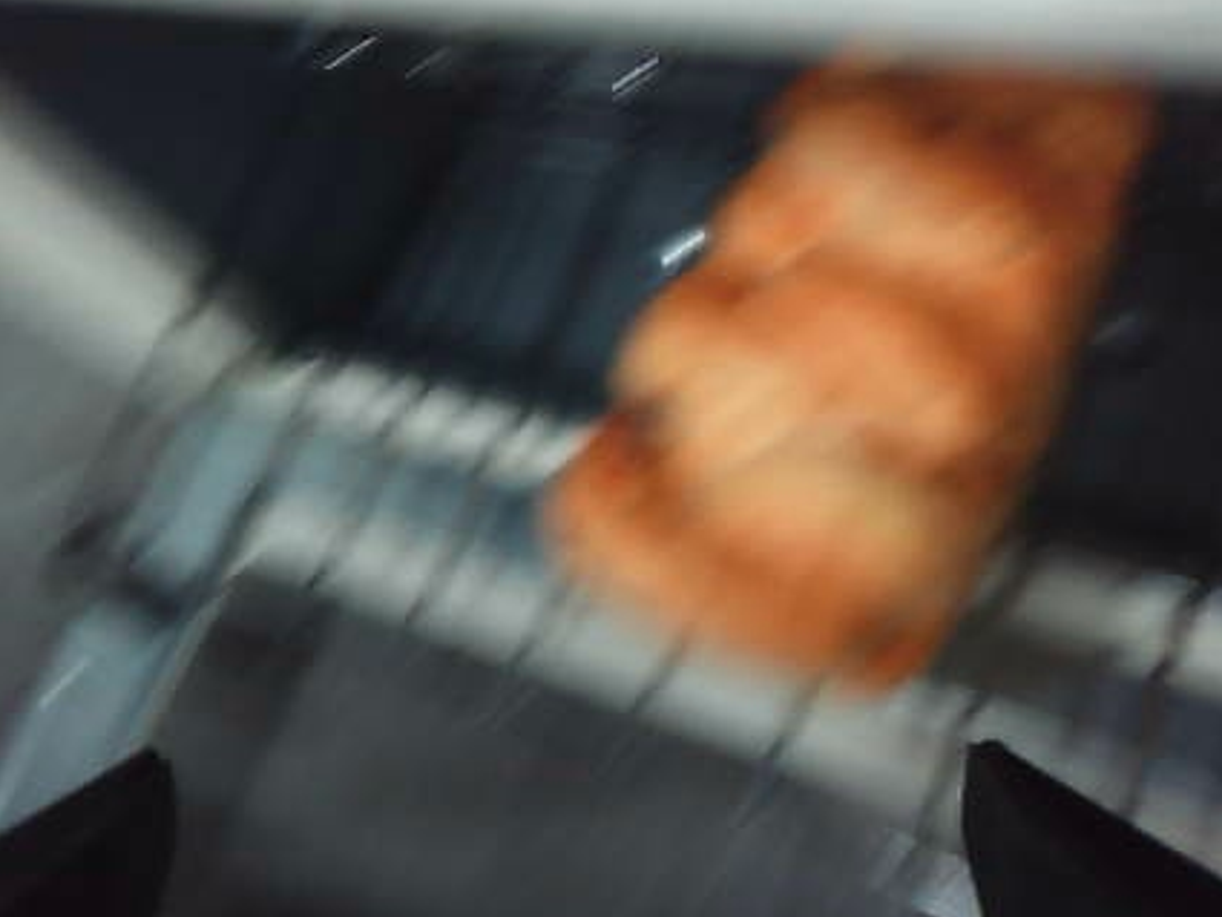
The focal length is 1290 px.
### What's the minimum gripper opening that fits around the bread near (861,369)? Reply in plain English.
About 2.1 inches, judging by the image.

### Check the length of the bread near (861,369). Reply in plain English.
It measures roughly 3.4 inches.

